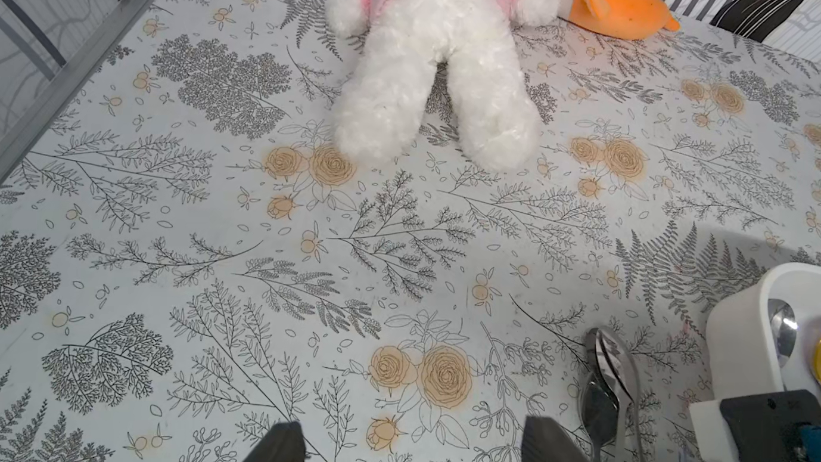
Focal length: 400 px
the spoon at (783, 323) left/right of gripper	Right.
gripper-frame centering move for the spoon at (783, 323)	29.8 centimetres to the right, 13.2 centimetres down.
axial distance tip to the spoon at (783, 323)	18.3 centimetres.
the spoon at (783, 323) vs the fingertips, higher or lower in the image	Higher.
